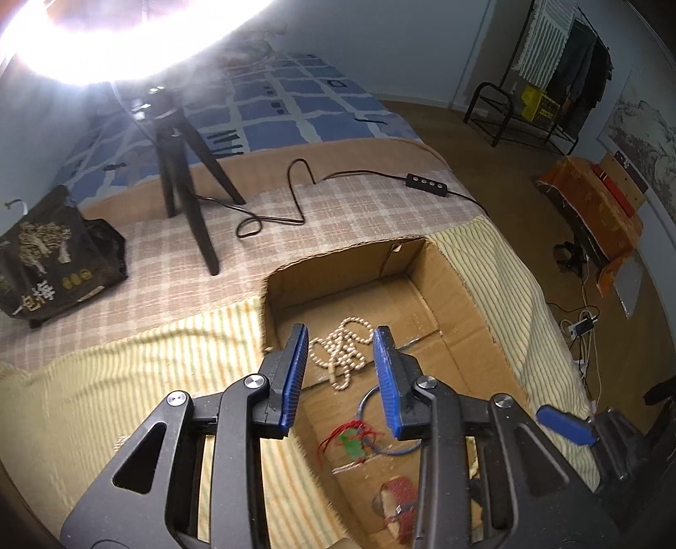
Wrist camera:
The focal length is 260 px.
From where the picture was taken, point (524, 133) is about 172.9cm away.
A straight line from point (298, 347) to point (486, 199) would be 117.3cm long.
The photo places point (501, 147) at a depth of 140.4cm.
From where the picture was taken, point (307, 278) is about 22.5cm away.
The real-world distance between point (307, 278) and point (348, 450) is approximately 15.5cm.
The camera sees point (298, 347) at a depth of 10.2cm.
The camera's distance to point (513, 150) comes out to 143.5cm.
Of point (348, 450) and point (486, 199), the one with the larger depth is point (486, 199).
